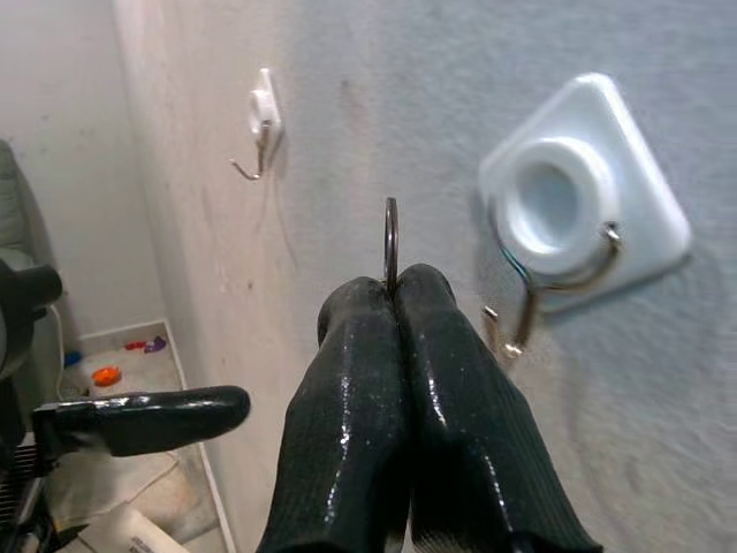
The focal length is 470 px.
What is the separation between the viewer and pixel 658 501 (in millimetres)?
104

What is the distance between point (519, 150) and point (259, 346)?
0.364 metres

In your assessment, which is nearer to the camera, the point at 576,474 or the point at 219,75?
the point at 576,474

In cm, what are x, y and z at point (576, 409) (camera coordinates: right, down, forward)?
(5.4, 3.6, 12.0)

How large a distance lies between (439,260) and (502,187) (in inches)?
1.87

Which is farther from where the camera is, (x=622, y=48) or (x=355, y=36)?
(x=355, y=36)

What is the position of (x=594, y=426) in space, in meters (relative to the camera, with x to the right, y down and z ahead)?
(0.057, 0.039, 0.115)

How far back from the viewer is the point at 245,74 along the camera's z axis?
316 millimetres

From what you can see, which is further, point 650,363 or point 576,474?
point 576,474

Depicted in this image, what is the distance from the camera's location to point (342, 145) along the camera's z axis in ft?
0.680

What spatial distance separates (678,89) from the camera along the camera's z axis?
85 millimetres

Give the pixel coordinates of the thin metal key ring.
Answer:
(390, 242)

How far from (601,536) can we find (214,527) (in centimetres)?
110.6

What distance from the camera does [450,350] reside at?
6.7 centimetres

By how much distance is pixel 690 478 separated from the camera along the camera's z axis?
3.82 inches

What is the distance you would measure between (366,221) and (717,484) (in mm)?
141

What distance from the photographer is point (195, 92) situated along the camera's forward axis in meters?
0.468

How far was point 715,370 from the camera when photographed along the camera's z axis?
9.0 centimetres
